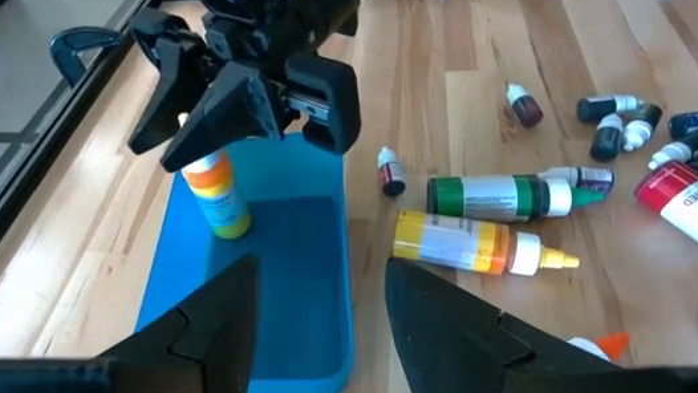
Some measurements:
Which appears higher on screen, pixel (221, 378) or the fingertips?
The fingertips are higher in the shot.

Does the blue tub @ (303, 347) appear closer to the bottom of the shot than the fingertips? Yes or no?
Yes.

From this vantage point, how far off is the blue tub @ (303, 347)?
11.4in from the camera.

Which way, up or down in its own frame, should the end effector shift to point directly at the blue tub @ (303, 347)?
In the gripper's own frame, pointing straight at the blue tub @ (303, 347) requires the gripper to move down.

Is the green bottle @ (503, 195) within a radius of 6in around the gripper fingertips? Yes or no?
No

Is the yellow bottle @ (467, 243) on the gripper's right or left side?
Should be right.

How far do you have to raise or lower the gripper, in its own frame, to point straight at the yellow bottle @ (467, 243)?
The gripper should go 2.7in down.

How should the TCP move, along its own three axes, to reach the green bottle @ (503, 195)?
The gripper should go 5.5in right, 1.7in down and 7.5in forward.

